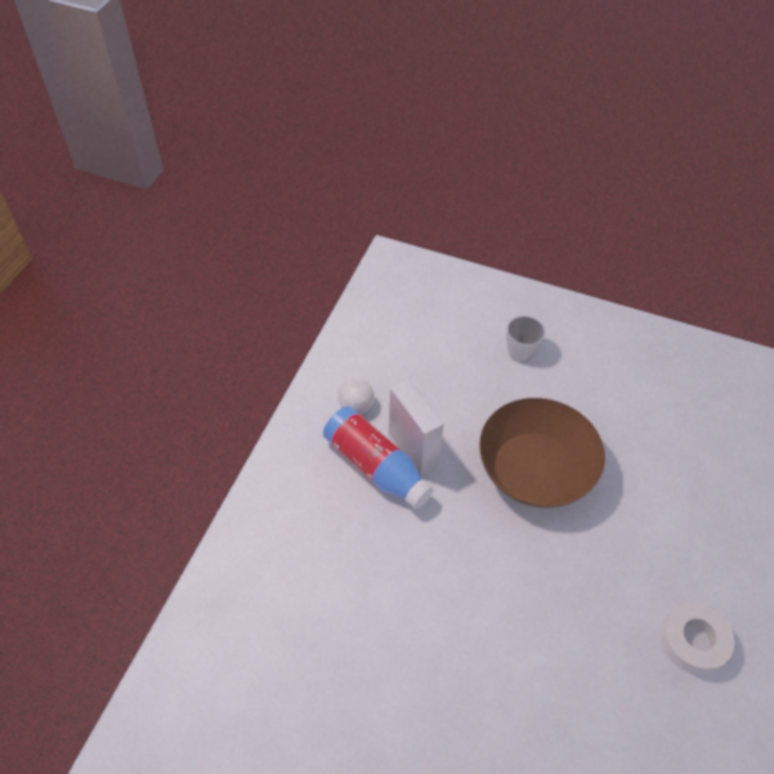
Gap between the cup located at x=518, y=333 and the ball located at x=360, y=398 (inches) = 7.0
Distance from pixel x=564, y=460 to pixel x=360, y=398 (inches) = 9.6
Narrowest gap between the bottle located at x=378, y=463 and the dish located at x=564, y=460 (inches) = 2.3
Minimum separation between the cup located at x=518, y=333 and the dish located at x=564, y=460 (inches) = 2.9
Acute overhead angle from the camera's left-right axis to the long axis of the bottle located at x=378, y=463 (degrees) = 45
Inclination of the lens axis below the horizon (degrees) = 54
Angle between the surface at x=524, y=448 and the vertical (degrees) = 90
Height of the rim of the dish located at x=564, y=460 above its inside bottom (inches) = 1.6
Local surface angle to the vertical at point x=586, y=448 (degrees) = 31
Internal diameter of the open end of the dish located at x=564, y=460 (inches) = 5.3
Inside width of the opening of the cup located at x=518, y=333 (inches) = 1.7
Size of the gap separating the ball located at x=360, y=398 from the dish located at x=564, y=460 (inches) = 5.2
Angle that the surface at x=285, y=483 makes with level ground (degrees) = 0
